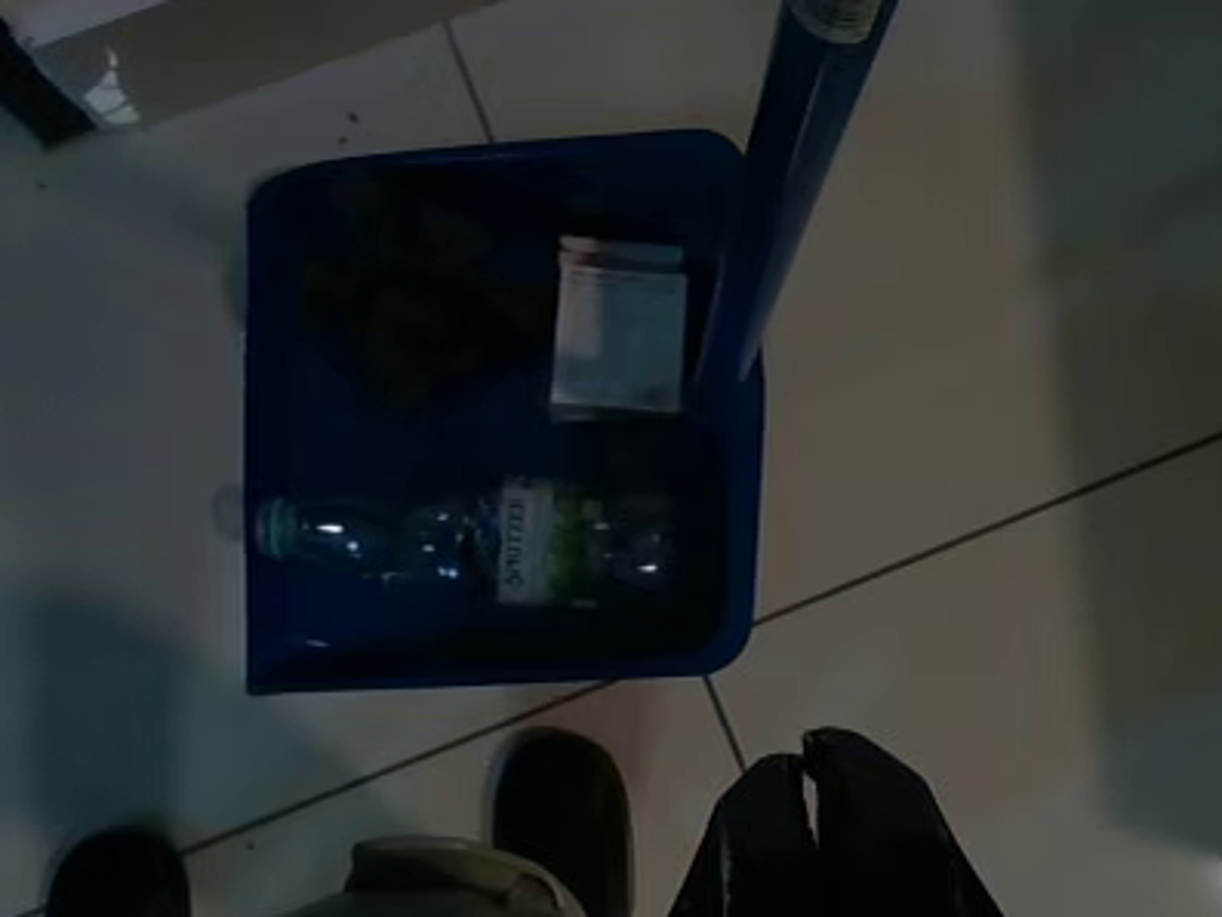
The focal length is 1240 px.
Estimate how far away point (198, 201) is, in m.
0.652
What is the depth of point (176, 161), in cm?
65.2
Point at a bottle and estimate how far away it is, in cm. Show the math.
Location: (534, 540)
Edge pixels: (253, 530), (671, 547)
Size in the image = √((671 − 253)² + (547 − 530)²) = 418 px
Actual size ≈ 20.3 cm
Distance = focal length × actual size ÷ size in the image = 1240 × 20.3 ÷ 418 = 60.2 cm
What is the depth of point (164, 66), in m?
0.601
